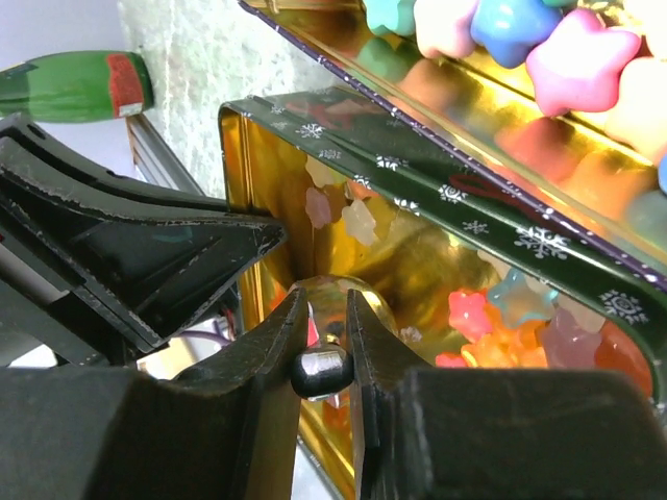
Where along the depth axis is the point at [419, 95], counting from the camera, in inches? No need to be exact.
That's 4 inches.
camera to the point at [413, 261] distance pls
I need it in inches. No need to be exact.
That's 7 inches.
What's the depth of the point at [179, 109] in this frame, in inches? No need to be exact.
Roughly 15 inches from the viewpoint.
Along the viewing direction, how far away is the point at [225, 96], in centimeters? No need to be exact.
Its depth is about 29 centimeters.
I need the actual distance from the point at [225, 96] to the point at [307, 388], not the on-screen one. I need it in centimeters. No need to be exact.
Looks like 25 centimeters.
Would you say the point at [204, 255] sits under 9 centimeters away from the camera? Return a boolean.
false
